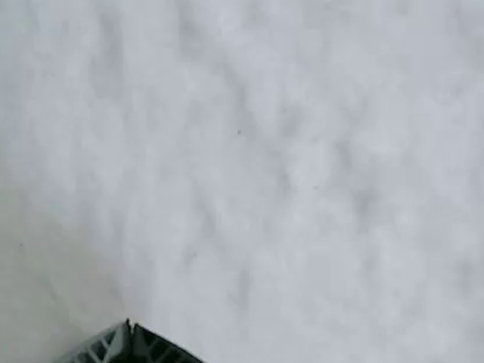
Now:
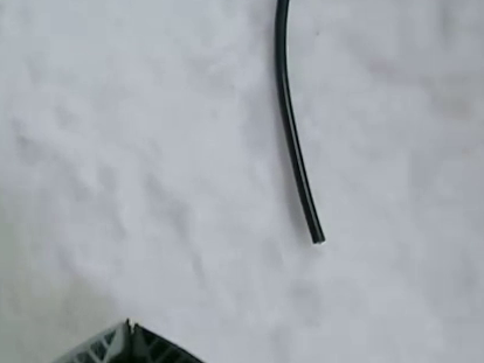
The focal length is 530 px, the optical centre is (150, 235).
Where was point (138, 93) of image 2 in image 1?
[370, 30]
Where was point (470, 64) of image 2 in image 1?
out of view
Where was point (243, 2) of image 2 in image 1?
out of view
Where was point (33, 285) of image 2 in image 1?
[148, 221]
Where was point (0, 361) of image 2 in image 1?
[78, 294]
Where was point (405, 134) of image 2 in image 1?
out of view
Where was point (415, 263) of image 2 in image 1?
out of view
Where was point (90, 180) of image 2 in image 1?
[266, 118]
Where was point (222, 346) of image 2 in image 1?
[358, 354]
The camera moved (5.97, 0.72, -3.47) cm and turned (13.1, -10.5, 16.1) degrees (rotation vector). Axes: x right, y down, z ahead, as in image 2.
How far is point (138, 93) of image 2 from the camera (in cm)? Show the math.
Same point in image 1: (370, 30)
Lens distortion: small
Without the rotation = (370, 30) rotated by (-13.1, 10.5, -16.1) degrees = (419, 82)
Shift in x = 419 - 138 = 281 px
Pixels from centre = 419 - 150 = 269 px
Depth = (focal length * move right - pixels from centre * move ahead) / shift = (530 * 5.97 - 269 * (-3.47)) / 281 = (3164.1 - (-933.43)) / 281 = 4097.53 / 281 = 14.6 cm
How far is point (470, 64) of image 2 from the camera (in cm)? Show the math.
Same point in image 1: out of view, so can't triangulate
Estimated depth: about 12.1 cm
